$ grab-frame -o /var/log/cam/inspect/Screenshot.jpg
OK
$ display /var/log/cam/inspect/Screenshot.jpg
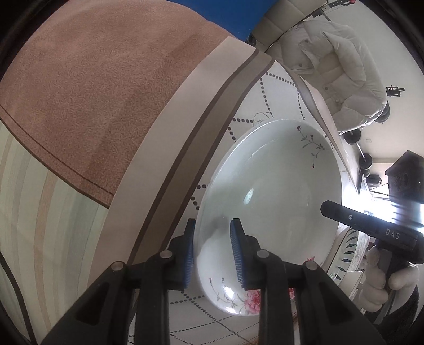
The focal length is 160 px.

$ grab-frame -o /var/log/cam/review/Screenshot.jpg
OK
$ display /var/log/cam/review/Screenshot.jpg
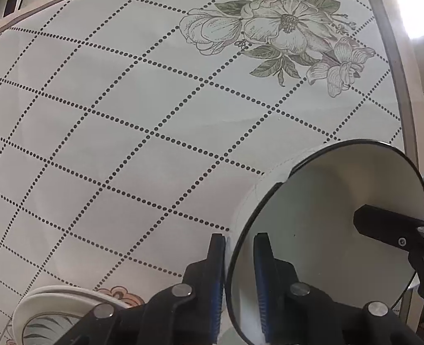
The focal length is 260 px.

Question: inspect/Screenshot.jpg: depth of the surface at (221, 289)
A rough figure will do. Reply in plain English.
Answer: Roughly 0.11 metres.

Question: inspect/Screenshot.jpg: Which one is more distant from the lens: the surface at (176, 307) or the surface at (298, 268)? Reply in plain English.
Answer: The surface at (176, 307) is further away.

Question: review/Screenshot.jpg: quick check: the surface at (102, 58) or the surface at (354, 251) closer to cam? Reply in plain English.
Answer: The surface at (354, 251).

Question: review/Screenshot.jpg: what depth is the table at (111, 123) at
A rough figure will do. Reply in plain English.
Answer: It's 0.21 metres away.

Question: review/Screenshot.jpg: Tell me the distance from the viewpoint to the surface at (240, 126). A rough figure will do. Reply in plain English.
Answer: That's 0.22 metres.

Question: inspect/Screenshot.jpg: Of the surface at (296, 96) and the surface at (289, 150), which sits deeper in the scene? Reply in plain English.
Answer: I'd go with the surface at (296, 96).

